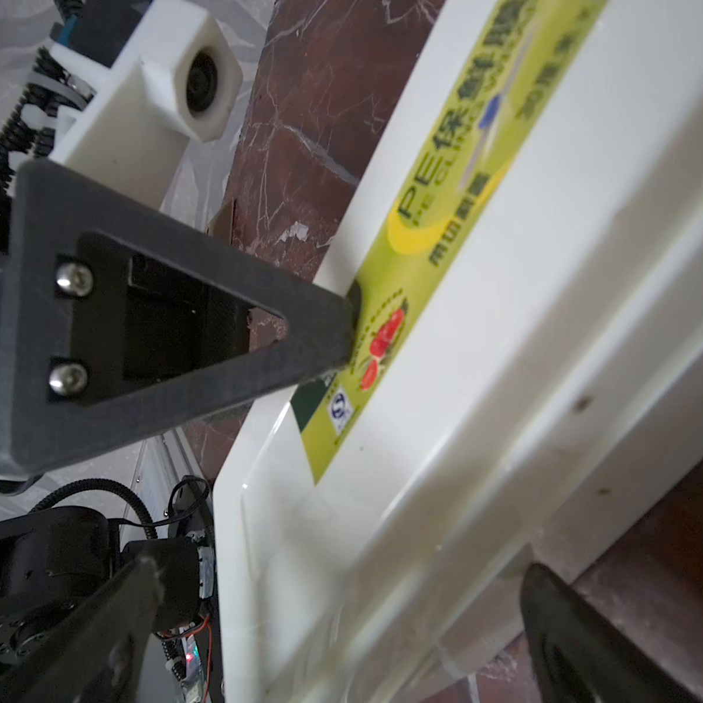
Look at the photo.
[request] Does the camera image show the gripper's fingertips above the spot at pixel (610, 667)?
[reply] yes
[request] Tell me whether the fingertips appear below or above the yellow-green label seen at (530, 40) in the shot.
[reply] below
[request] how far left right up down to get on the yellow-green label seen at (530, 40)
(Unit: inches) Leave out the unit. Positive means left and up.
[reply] [-1.4, 4.1]
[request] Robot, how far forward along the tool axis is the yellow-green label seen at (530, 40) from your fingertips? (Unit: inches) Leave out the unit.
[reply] 1.0
